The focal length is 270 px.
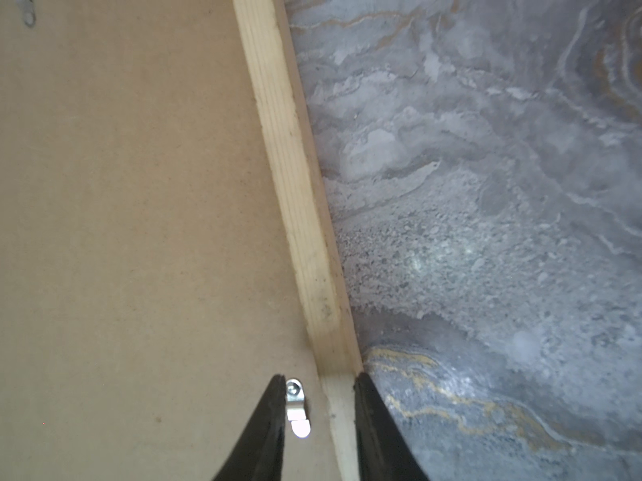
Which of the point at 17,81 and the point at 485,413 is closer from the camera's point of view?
the point at 485,413

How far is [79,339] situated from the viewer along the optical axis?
0.15 meters

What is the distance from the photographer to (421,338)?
0.11m

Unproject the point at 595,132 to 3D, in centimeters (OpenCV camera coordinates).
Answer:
(9.4, -3.5, 9.2)

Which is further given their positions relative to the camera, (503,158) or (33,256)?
(33,256)

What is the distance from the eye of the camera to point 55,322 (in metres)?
0.15

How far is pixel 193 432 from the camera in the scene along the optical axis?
0.14m

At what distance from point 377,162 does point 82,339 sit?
0.18 m

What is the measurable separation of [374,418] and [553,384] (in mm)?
83

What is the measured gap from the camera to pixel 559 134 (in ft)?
0.31

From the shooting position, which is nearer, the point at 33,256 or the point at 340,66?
the point at 340,66

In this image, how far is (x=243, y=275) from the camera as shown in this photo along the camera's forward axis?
125mm

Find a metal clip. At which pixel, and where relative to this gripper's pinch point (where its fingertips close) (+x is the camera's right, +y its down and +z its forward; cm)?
(295,395), offset (-1.1, 1.9, 3.1)

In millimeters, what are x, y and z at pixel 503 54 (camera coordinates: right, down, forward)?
(65, -62, 95)

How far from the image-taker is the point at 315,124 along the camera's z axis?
0.11m

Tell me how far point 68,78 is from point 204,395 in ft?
0.53

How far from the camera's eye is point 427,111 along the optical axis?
102 mm
